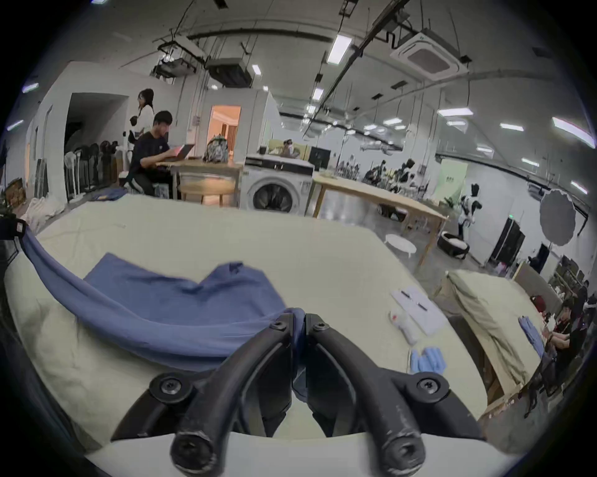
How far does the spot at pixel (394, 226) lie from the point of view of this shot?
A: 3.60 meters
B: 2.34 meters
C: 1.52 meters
A
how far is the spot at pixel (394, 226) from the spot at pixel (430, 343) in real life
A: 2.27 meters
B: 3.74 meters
B
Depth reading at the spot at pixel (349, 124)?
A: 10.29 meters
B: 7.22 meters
B
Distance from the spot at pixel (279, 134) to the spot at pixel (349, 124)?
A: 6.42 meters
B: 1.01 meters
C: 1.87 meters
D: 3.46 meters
D
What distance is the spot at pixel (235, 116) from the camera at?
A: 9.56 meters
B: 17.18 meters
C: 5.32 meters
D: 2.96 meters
C
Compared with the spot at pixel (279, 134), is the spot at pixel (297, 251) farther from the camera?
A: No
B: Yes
A
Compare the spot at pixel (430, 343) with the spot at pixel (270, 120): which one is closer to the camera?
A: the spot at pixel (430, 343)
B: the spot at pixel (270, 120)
A
